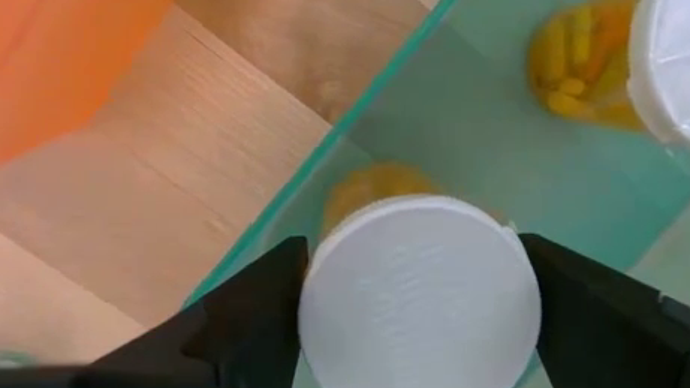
larger camera distance the white-capped amber medicine bottle near 419,310 or pixel 35,292 - Pixel 35,292
pixel 213,11 distance from viewpoint - 0.151 metres
spatial distance pixel 132,161 to the white-capped amber medicine bottle near 419,310 - 0.117 metres
measured depth of pixel 48,185 - 0.161 metres
pixel 75,48 range from camera - 0.152 metres
pixel 35,292 / pixel 75,48 distance - 0.082 metres
distance from camera to pixel 238,220 - 0.165 metres
pixel 446,352 or pixel 132,161 farther away - Pixel 132,161
